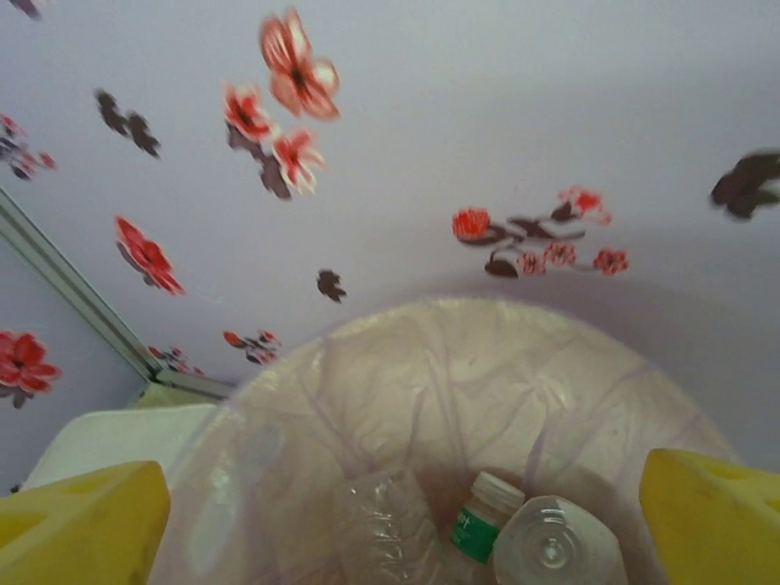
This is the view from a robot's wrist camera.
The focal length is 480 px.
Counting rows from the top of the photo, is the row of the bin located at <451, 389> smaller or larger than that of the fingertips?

Smaller

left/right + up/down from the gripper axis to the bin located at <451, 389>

Right by 39 mm, down by 128 mm

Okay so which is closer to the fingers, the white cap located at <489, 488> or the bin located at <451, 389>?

The bin

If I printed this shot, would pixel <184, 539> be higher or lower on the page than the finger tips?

Lower

